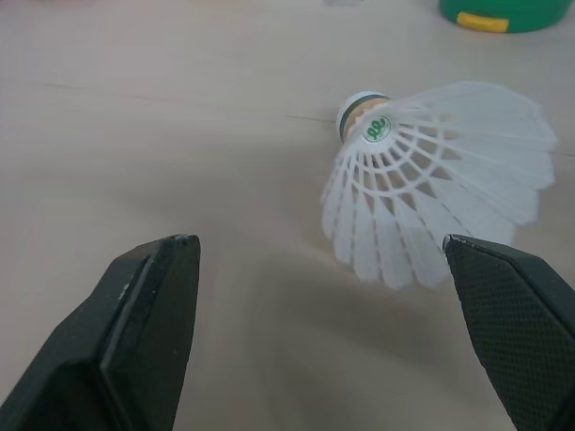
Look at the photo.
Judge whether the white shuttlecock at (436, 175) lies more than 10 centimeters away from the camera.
yes
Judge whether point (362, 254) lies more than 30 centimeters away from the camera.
no
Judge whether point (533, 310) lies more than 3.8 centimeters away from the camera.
yes
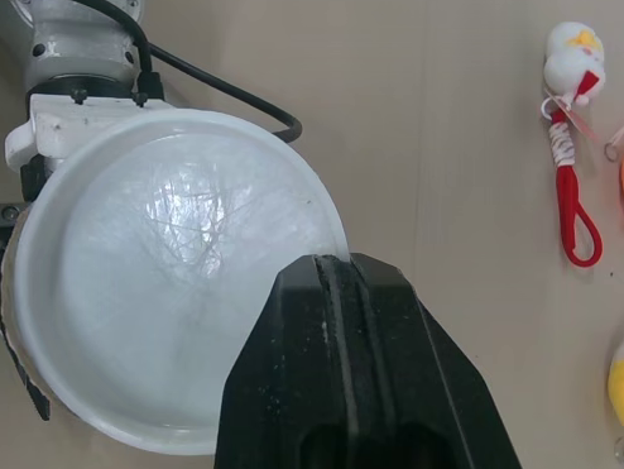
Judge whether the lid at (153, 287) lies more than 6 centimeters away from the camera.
yes
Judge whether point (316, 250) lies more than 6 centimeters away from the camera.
yes
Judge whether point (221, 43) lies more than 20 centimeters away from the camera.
yes
